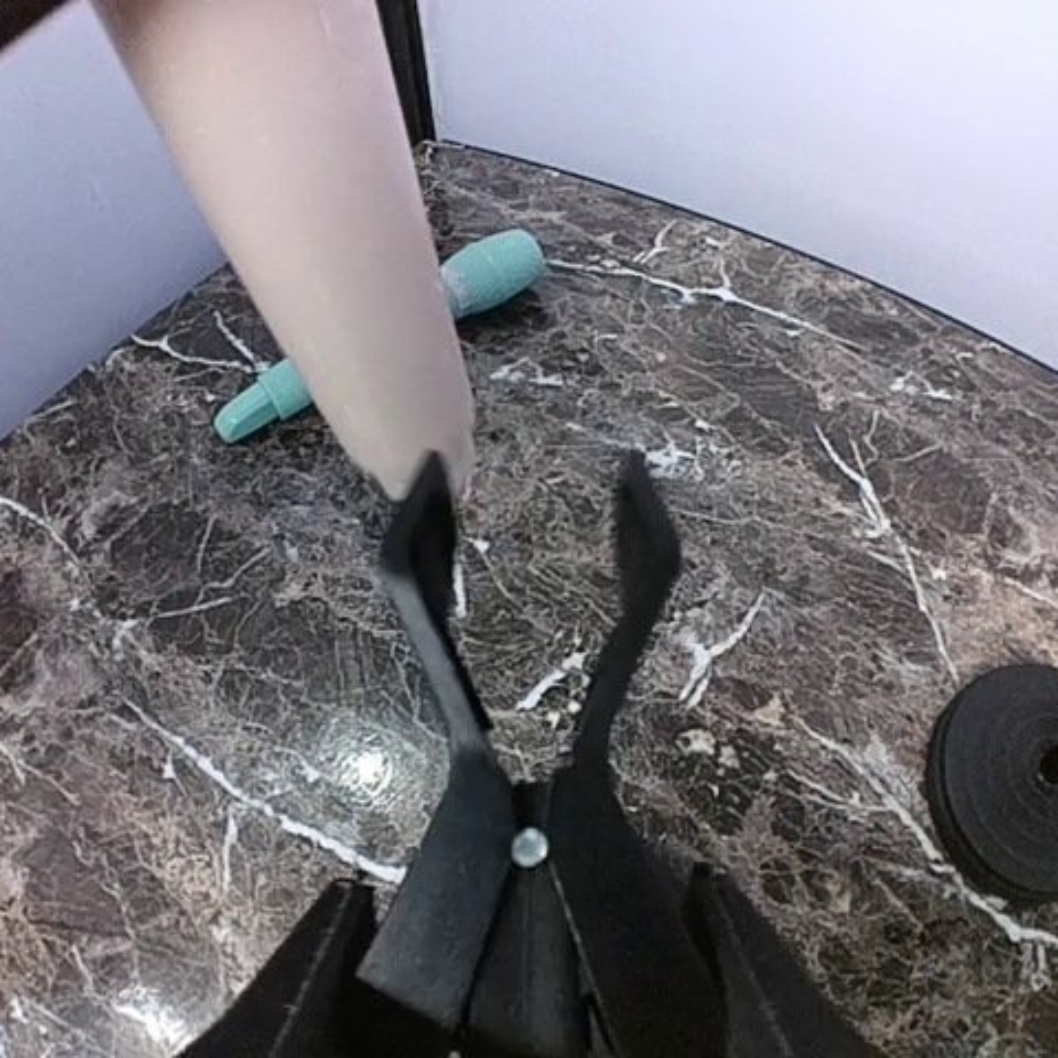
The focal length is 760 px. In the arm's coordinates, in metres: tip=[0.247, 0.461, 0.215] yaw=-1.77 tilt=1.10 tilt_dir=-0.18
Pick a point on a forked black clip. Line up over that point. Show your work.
Forked black clip: at (505, 818)
Going straight down, the gripper lands at: (550, 987)
Gap right in the image ~ -0.002 m
Gap up in the image ~ 0.008 m
Image right, in the arm's axes = (cos(yaw), sin(yaw)) = (cos(-1.77), sin(-1.77)) = (-0.198, -0.980)
Image up, in the arm's axes = (-sin(yaw), cos(yaw)) = (0.980, -0.198)
Move = gap right * image right + gap up * image up = -0.002 * (-0.198, -0.980) + 0.008 * (0.980, -0.198) = (0.008, 0.000) m
Goal = tip + move = (0.247, 0.461) + (0.008, 0.000) = (0.255, 0.461) m
Distance to move = sqrt(0.008**2 + 0.000**2) = 0.008 m
Already lined up (within 0.02 m)? 0.008 < 0.02, so yes
